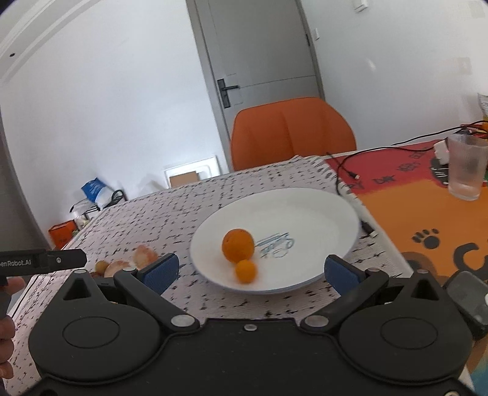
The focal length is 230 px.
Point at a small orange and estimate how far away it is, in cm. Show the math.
Location: (238, 244)
Edges: (222, 250), (253, 240)
Size in the image = sqrt((253 - 222)^2 + (250 - 240)^2) = 33 px
True size: about 3.9 cm
Depth = focal length * true size / size in the image = 230 * 3.9 / 33 = 27.2 cm
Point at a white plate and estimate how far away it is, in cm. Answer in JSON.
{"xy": [295, 227], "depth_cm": 30.8}
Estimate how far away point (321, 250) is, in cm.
25.1
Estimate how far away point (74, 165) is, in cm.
175.3
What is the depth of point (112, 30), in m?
1.267
